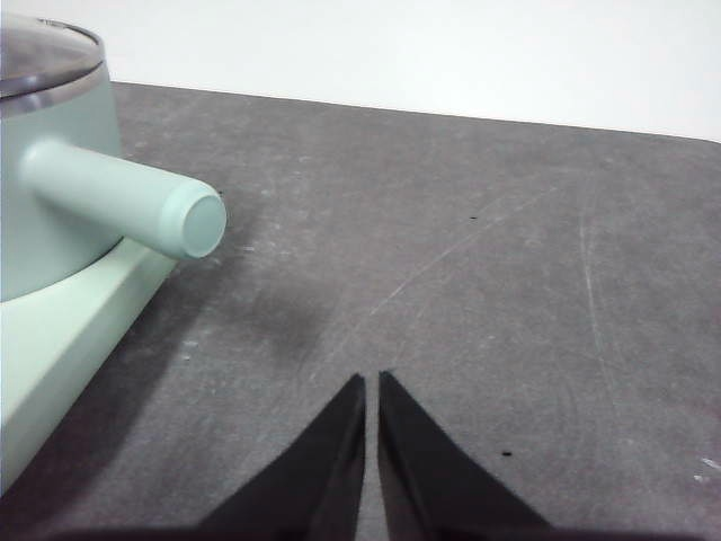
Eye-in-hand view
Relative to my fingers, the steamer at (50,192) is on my left.
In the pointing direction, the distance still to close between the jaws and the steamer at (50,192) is 10.2 cm.
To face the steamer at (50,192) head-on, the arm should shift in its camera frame up.
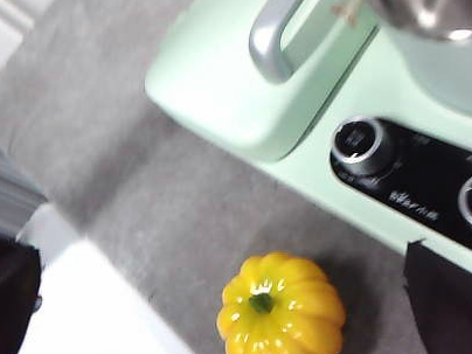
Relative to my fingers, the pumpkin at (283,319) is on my right.
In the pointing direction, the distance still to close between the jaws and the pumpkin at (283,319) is 15.2 cm.
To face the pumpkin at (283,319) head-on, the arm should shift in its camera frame down.
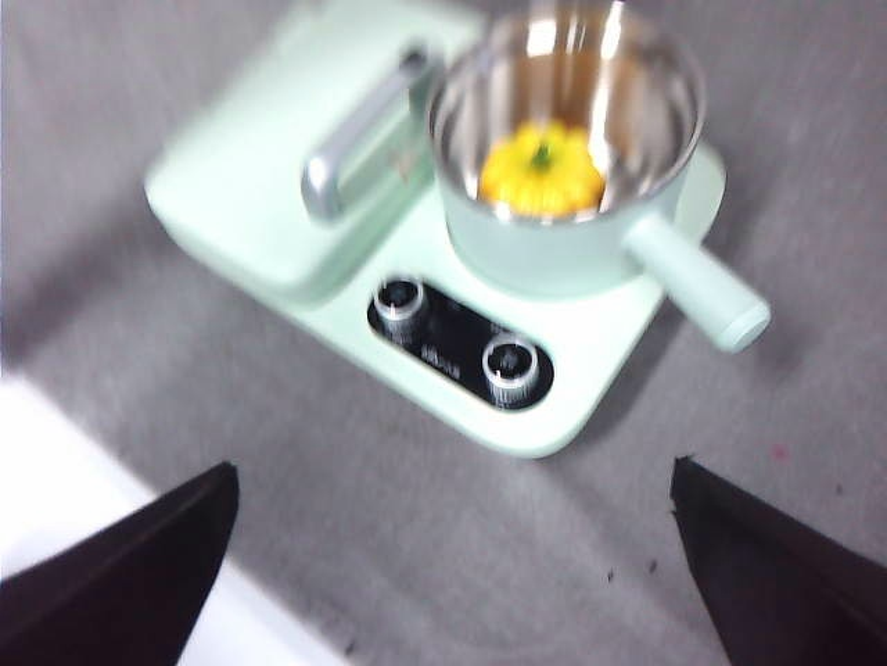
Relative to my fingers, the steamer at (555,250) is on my right.
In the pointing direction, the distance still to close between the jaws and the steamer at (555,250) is 23.6 cm.
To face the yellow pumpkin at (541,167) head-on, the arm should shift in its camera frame up.
